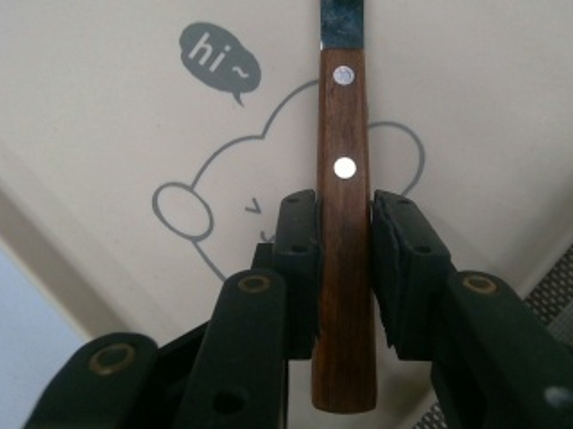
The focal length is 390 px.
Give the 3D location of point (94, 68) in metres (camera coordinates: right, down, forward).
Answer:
(-0.064, -0.049, 0.134)

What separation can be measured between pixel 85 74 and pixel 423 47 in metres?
0.111

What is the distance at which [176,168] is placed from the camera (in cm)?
12.5

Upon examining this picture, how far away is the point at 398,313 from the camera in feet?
0.240

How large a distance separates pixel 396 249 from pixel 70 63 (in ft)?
0.412

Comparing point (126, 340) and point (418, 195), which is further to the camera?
point (418, 195)

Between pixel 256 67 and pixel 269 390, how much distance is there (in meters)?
0.104

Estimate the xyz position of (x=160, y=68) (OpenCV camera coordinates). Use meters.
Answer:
(-0.041, -0.048, 0.130)

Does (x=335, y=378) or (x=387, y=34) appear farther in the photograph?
(x=387, y=34)

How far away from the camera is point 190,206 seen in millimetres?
122

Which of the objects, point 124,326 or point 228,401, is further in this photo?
point 124,326

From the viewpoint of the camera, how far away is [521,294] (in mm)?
97

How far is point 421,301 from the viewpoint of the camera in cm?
7.1

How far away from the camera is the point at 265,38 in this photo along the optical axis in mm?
126

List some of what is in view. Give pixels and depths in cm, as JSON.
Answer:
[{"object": "knife", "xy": [344, 179], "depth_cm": 9.3}]

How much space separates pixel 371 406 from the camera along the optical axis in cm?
8.3

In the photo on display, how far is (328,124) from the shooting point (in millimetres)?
98
